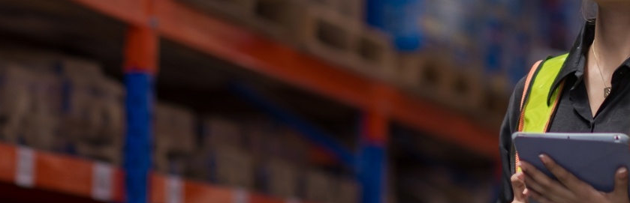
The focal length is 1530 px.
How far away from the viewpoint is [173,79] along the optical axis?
21.7 feet

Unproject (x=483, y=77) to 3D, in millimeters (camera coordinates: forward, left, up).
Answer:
(8139, -897, 128)

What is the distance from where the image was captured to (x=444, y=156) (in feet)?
32.1

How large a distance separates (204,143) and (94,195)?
107cm

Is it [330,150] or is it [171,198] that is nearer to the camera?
[171,198]

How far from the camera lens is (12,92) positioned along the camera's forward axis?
15.4 ft

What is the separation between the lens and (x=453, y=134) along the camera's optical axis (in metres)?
8.44

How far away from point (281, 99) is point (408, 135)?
1.79m

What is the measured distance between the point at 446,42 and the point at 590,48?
17.4 ft

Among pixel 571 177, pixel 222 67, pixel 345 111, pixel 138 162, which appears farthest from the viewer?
pixel 345 111

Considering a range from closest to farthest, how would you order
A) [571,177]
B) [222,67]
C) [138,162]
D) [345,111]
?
[571,177] < [138,162] < [222,67] < [345,111]

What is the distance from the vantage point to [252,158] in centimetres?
622

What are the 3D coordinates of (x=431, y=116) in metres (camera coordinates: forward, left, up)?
(8.09, -0.62, -0.08)

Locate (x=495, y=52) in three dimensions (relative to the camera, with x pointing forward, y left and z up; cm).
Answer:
(820, -97, 26)

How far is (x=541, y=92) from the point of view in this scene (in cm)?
211

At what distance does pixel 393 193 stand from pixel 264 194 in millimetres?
2262

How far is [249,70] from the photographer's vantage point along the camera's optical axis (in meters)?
6.00

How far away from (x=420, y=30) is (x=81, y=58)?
207 cm

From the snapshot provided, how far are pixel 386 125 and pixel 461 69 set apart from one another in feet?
2.30

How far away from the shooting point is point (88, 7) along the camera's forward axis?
4.83 meters

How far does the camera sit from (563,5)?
30.1 feet

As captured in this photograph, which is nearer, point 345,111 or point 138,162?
point 138,162
